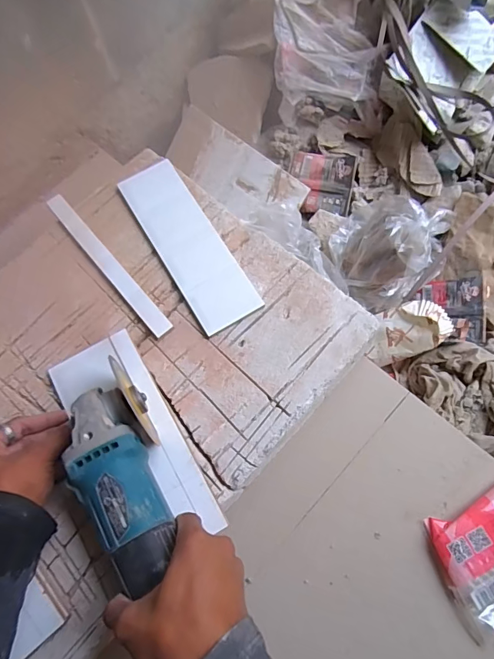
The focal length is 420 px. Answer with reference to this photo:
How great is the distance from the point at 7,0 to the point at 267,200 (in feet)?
1.193

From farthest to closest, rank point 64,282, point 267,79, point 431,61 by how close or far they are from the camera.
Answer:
point 267,79, point 431,61, point 64,282

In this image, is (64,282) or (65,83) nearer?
(64,282)

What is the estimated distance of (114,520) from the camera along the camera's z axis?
0.339 m

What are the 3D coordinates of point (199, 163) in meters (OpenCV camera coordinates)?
(-0.073, -0.264, 0.721)

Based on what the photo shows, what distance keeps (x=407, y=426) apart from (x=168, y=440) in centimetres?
28.2

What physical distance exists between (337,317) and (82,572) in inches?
14.79

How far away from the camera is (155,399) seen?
45.7 cm

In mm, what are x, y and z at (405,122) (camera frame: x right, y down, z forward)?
(232, -295, 623)

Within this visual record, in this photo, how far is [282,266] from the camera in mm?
509

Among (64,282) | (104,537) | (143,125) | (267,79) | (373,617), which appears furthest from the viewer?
(143,125)

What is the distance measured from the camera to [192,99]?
741 mm

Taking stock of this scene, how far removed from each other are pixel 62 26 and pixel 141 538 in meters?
0.595

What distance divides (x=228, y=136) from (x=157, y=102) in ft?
0.441

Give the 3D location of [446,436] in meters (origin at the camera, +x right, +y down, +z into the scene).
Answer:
(0.242, 0.131, 0.478)

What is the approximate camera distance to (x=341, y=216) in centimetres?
65.0

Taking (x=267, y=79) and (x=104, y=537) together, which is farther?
(x=267, y=79)

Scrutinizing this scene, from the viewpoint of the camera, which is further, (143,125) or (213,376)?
(143,125)

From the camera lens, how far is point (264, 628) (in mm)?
418

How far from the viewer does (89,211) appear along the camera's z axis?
1.854ft

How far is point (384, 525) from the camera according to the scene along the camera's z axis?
0.449 m

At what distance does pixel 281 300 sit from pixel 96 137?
418mm

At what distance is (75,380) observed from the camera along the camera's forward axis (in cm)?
47.0
